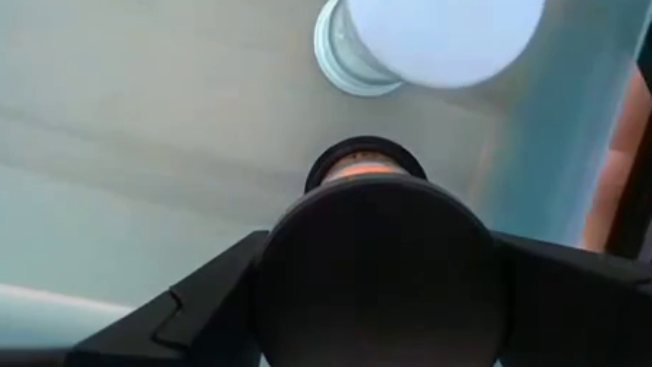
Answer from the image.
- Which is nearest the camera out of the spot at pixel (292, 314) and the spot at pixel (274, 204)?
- The spot at pixel (292, 314)
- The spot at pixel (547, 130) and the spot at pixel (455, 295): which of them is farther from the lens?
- The spot at pixel (547, 130)
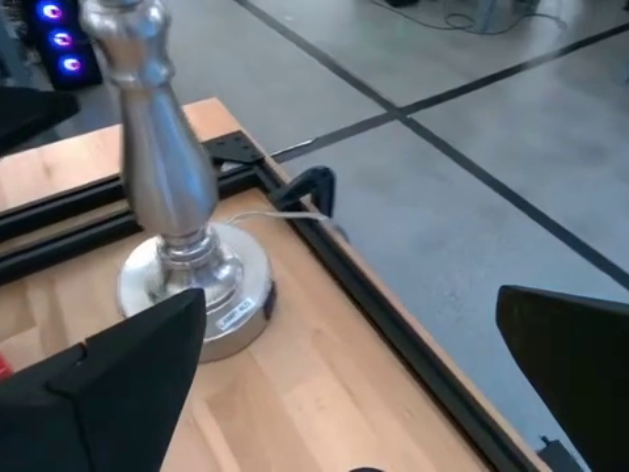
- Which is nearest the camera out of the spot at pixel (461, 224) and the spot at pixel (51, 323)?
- The spot at pixel (51, 323)
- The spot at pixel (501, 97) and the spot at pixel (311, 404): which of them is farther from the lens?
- The spot at pixel (501, 97)
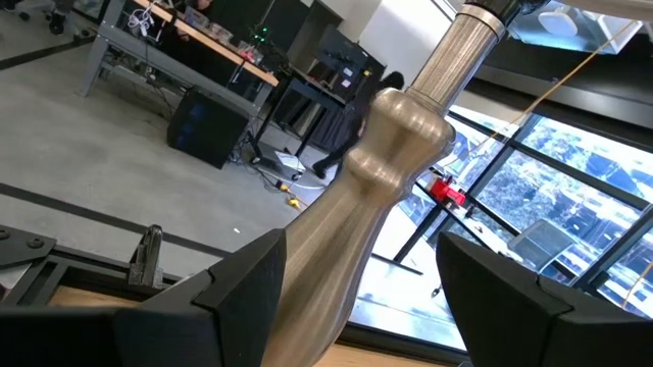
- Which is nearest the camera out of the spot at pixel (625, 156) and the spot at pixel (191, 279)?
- The spot at pixel (191, 279)
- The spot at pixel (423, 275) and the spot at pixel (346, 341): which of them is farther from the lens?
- The spot at pixel (423, 275)
